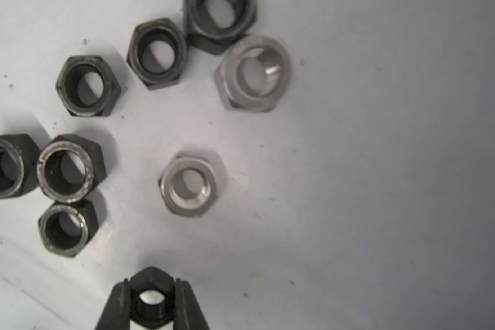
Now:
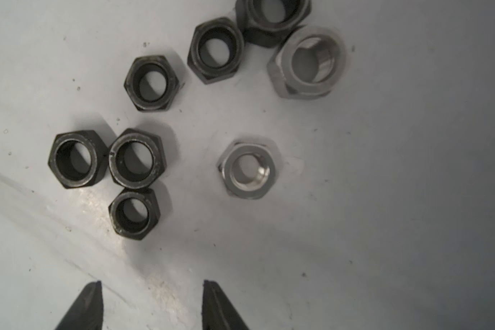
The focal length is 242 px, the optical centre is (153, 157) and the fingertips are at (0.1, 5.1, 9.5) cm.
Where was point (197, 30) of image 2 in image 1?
[136, 31]
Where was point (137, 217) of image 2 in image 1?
[73, 231]
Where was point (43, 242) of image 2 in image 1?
out of view
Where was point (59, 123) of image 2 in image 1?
out of view
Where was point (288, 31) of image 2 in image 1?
[232, 39]
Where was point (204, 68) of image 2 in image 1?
[143, 73]
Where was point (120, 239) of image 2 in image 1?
[53, 256]
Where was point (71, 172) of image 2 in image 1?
out of view
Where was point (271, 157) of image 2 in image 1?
[212, 174]
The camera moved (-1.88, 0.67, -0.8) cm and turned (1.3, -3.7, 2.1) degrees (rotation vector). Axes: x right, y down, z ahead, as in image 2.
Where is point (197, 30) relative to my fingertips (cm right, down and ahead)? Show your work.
Match in image 1: (136, 31)
Lens distortion: small
Without the rotation = (136, 31) rotated by (-1.3, 3.7, -2.1) degrees = (147, 39)
Parallax in x = 147 − 197 = -50 px
Pixels from centre = 147 − 153 = -6 px
Depth = (focal length × move right − pixels from centre × move ahead) ÷ parallax = (242 × (-1.88) − (-6) × (-0.8)) ÷ (-50) = (-454.96 − 4.8) ÷ (-50) = -459.76 ÷ (-50) = 9.2 cm
Right of the camera ≈ 1.7 cm
Down from the camera ≈ -4.5 cm
From the fingertips = (right, down, depth) − fingertips = (1.7, -4.5, 9.2) − (0.1, 5.1, 9.5) = (1.6, -9.6, -0.3) cm
If I closed now, would that point be between the fingertips? no
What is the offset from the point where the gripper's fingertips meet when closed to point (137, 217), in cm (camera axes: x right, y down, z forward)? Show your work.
Match in image 1: (73, 231)
Lens distortion: small
Without the rotation = (73, 231) rotated by (-1.3, 3.7, -2.1) degrees = (92, 238)
Parallax in x = 92 − 137 = -45 px
Pixels from centre = 92 − 153 = -61 px
Depth = (focal length × move right − pixels from centre × move ahead) ÷ parallax = (242 × (-1.88) − (-61) × (-0.8)) ÷ (-45) = (-454.96 − 48.8) ÷ (-45) = -503.76 ÷ (-45) = 11.2 cm
Right of the camera ≈ -0.8 cm
Down from the camera ≈ 2.6 cm
From the fingertips = (right, down, depth) − fingertips = (-0.8, 2.6, 11.2) − (0.1, 5.1, 9.5) = (-0.9, -2.5, 1.7) cm
If I closed now, would that point be between the fingertips? no
